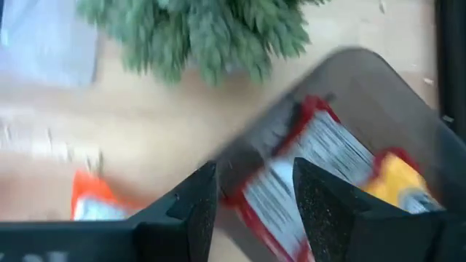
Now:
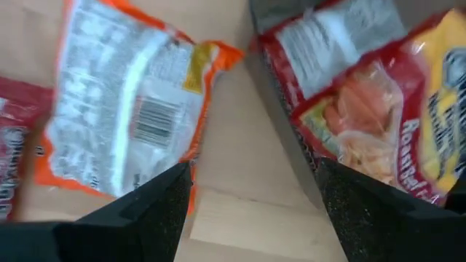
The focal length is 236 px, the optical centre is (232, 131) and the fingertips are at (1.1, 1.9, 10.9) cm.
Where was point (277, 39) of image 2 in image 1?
[245, 197]
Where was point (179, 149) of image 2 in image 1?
out of view
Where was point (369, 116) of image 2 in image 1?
out of view
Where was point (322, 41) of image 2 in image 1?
[285, 193]
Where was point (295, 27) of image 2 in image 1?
[256, 183]
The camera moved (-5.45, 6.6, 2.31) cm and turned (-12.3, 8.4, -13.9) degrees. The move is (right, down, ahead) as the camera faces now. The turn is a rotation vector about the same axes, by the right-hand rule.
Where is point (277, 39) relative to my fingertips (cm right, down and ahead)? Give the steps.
In image 1: (245, 197)
Lens distortion: small
With the camera's turn undone = (245, 197) rotated by (12.3, -8.4, 13.9) degrees = (201, 142)
Parallax in y = 142 - 39 = 103 px
Pixels from centre = 142 - 131 = 11 px
Depth = (focal length · move down - pixels from centre · move ahead) / parallax = (236 · 6.6 - 11 · 2.31) / 103 = (1557.6 - 25.41) / 103 = 1532.19 / 103 = 14.9 cm
Right of the camera = (x - centre x) · depth / focal length = (277 - 232) · 14.9 / 236 = 2.8 cm
Down from the camera = (y - centre y) · depth / focal length = (39 - 131) · 14.9 / 236 = -5.8 cm
From the fingertips = (right, down, depth) - fingertips = (2.8, -5.8, 14.9) - (1.1, 1.9, 10.9) = (1.7, -7.7, 4.0) cm
Between the fingers? no
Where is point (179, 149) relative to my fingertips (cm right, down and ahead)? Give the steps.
In image 1: out of view, so can't triangulate
Estimated depth ≈ 15.5 cm
Right of the camera = (x - centre x) · depth / focal length = (179 - 232) · 15.5 / 236 = -3.5 cm
Down from the camera = (y - centre y) · depth / focal length = (149 - 131) · 15.5 / 236 = 1.2 cm
From the fingertips = (right, down, depth) - fingertips = (-3.5, 1.2, 15.5) - (1.1, 1.9, 10.9) = (-4.6, -0.7, 4.6) cm
Between the fingers? no
